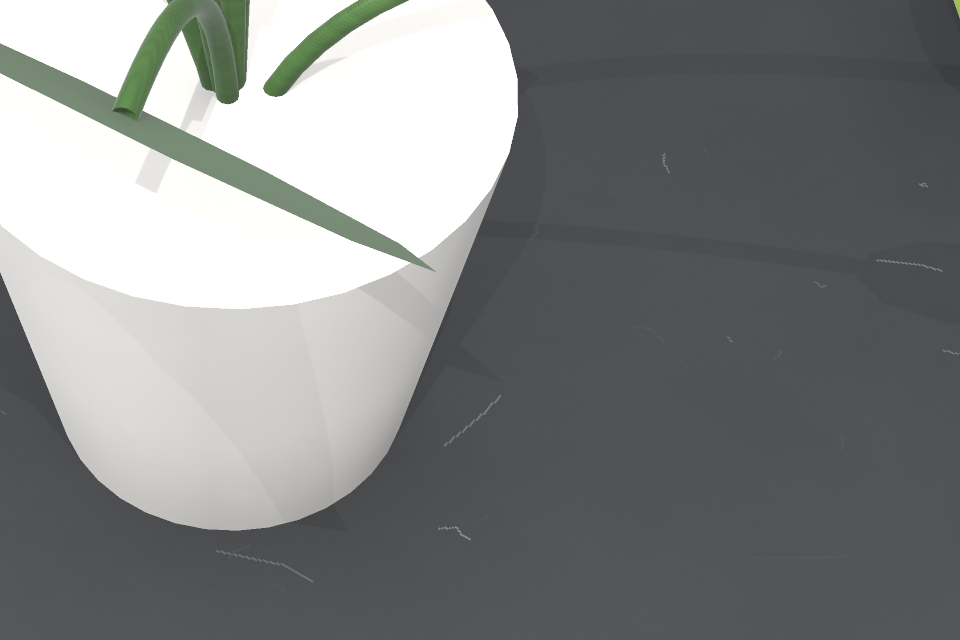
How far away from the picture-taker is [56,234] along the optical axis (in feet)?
1.353

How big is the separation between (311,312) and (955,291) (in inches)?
7.08

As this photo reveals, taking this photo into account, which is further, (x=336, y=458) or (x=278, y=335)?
(x=336, y=458)

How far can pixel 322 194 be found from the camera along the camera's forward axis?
422 mm

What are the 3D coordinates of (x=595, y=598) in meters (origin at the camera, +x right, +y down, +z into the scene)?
(0.022, 0.054, 0.483)

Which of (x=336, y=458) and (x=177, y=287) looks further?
(x=336, y=458)

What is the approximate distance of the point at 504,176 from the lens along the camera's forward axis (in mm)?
546

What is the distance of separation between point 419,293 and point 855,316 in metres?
0.135

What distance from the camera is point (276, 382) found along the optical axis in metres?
0.431

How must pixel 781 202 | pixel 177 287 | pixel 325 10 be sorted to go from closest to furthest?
pixel 177 287, pixel 325 10, pixel 781 202

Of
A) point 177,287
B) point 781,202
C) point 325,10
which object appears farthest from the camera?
point 781,202

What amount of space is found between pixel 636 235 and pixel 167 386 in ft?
0.462

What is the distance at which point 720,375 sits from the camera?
1.699 feet

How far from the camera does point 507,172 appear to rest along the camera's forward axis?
1.795 ft

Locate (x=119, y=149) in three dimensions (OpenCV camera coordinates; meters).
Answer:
(-0.061, -0.029, 0.424)

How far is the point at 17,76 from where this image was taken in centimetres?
34.7

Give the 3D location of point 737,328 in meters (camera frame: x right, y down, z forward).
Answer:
(0.054, 0.002, 0.526)

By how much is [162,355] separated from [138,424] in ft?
0.104

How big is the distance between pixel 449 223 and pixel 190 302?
4.6 centimetres

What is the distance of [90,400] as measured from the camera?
17.81 inches

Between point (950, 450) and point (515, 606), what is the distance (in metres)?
0.098

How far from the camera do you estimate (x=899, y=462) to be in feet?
1.667
